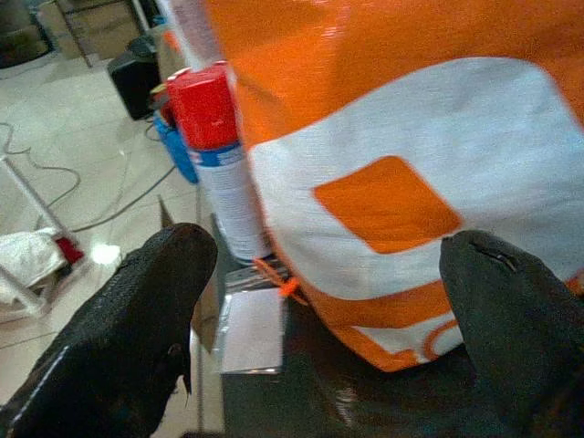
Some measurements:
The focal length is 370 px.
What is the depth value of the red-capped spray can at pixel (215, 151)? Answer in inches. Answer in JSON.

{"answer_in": 11.8}

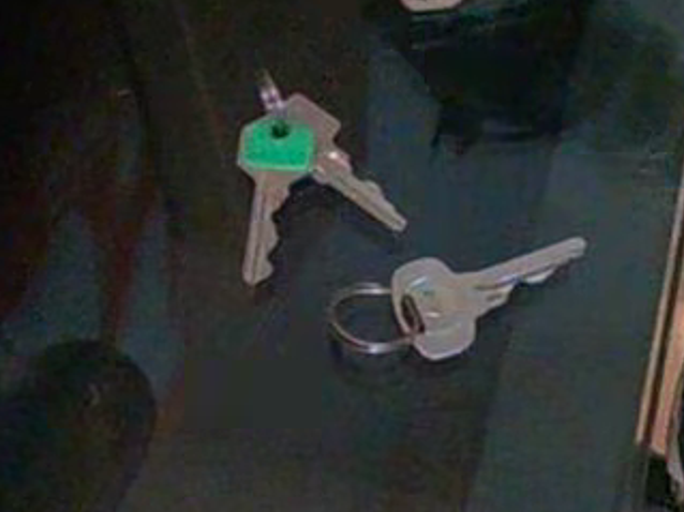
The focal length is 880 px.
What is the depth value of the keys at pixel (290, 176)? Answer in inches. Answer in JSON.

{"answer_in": 9.7}

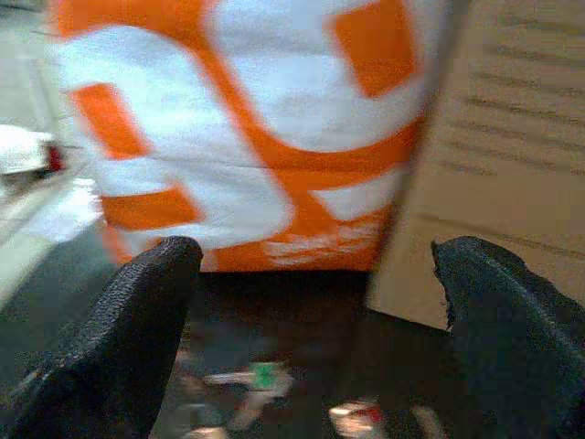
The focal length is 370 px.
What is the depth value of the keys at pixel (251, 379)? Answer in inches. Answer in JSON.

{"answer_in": 11.7}

